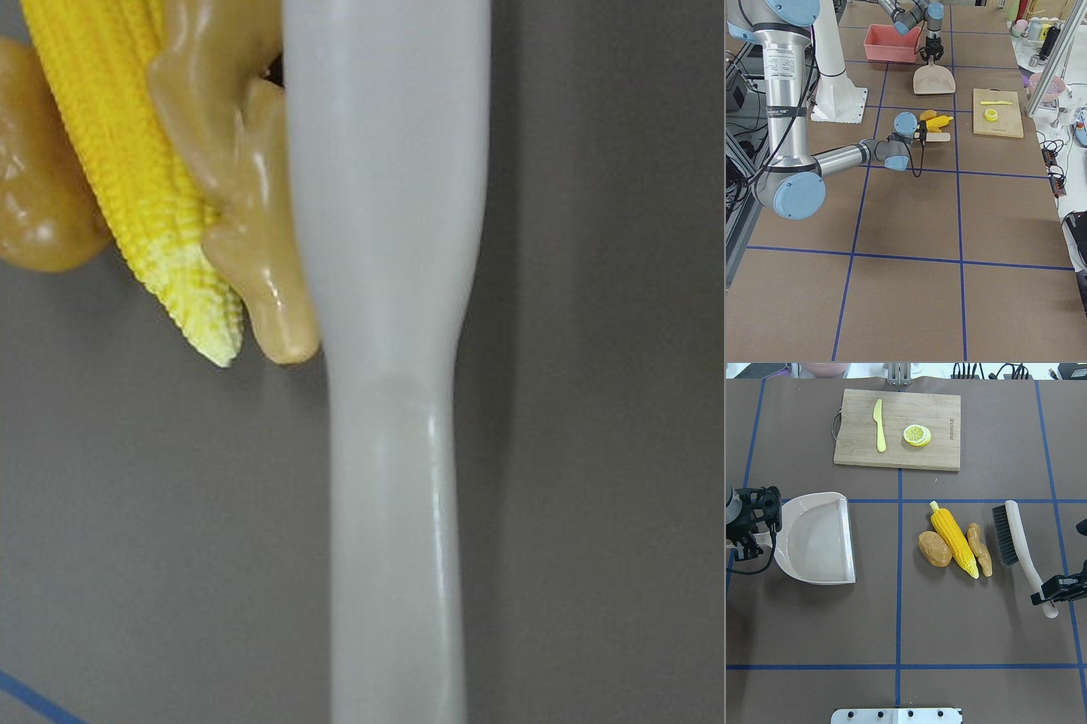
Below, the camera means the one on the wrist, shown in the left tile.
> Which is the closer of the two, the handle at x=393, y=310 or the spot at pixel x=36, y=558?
handle at x=393, y=310
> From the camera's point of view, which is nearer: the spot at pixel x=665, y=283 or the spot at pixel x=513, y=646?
spot at pixel x=665, y=283
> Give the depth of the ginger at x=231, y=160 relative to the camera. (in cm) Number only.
21.8
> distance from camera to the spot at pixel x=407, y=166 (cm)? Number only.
14.1
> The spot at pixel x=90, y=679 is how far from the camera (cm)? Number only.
34.2
